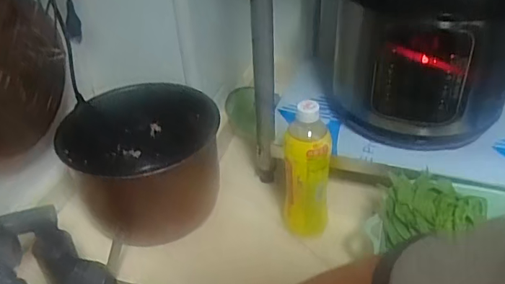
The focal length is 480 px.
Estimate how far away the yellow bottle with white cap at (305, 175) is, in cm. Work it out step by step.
Edges: (308, 100), (306, 236)
Physical span ≈ 19.5 cm
Span in pixels = √((308 - 306)² + (236 - 100)²) = 136 px
Distance from the camera = focal length · physical span / span in pixels = 480 · 19.5 / 136 = 68.8 cm
